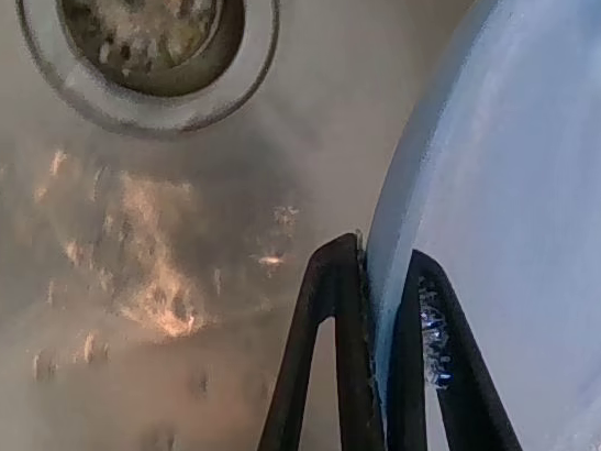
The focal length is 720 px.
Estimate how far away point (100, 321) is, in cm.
32.6
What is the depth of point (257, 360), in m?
0.364
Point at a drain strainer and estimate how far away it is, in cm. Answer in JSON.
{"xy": [146, 0], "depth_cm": 31.5}
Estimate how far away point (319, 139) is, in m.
0.363
